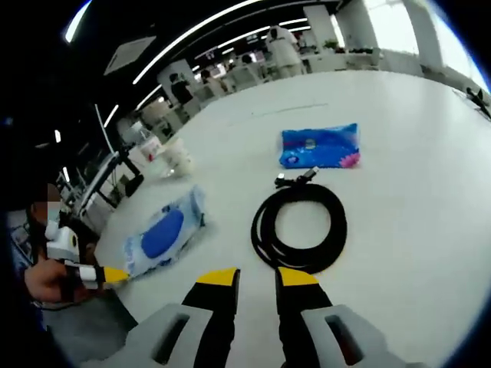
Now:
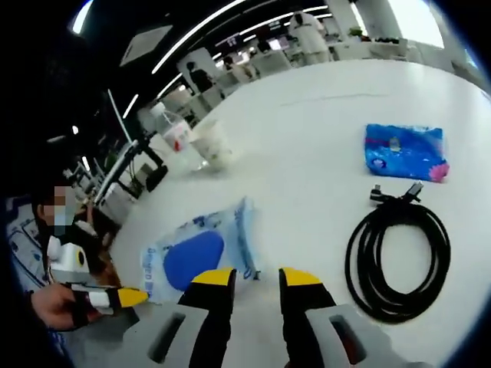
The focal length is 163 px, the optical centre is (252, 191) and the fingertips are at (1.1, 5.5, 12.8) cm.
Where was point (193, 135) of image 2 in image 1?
[162, 148]
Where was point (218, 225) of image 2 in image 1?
[179, 205]
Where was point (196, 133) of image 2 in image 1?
[165, 146]
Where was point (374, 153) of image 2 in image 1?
[291, 153]
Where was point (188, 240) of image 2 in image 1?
[158, 222]
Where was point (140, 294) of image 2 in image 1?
[123, 273]
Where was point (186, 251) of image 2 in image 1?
[157, 231]
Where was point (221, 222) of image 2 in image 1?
[181, 203]
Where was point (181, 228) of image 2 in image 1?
[154, 215]
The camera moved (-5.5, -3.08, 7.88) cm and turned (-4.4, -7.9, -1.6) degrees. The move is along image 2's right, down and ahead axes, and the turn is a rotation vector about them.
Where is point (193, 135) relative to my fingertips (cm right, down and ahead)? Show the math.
Match in image 1: (162, 148)
Lens distortion: too large to triangulate
Estimated depth ≈ 28.8 cm
Right of the camera ≈ -11.5 cm
Down from the camera ≈ -11.0 cm
Offset = (right, down, depth) - fingertips = (-11.5, -11.0, 28.8) - (1.1, 5.5, 12.8) = (-12.6, -16.5, 16.0) cm
Would closing now pinch that exact spot? no
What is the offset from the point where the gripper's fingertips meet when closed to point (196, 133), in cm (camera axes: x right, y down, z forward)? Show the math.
Match in image 1: (165, 146)
Lens distortion: too large to triangulate
Estimated depth ≈ 29.1 cm
Right of the camera ≈ -11.2 cm
Down from the camera ≈ -11.5 cm
Offset = (right, down, depth) - fingertips = (-11.2, -11.5, 29.1) - (1.1, 5.5, 12.8) = (-12.3, -17.0, 16.3) cm
Would closing now pinch that exact spot? no
